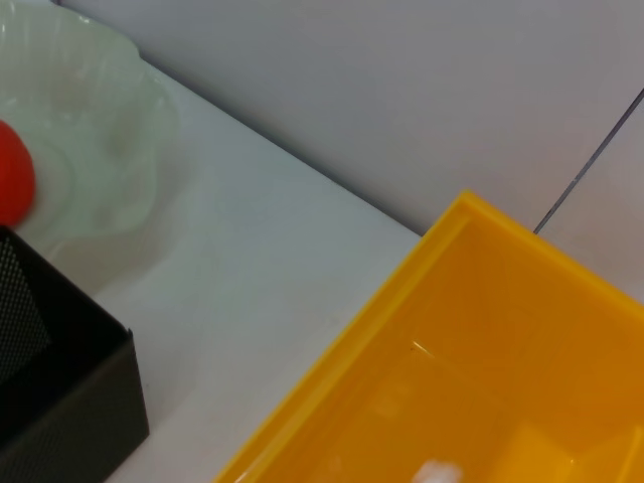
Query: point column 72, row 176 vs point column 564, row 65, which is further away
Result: point column 72, row 176
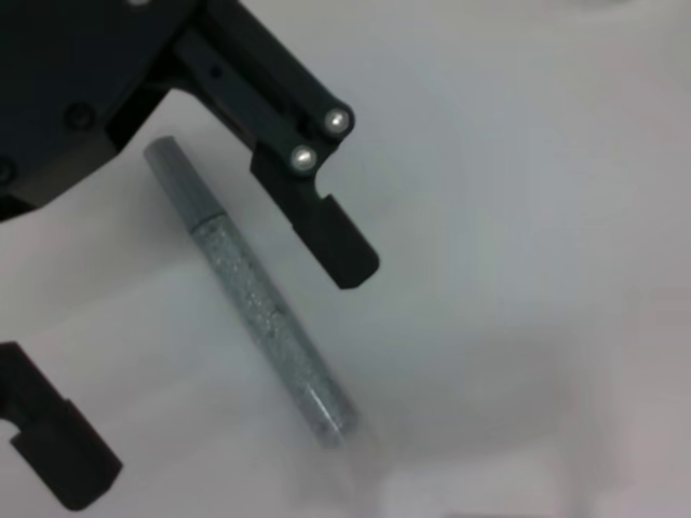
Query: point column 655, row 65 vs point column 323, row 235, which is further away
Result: point column 655, row 65
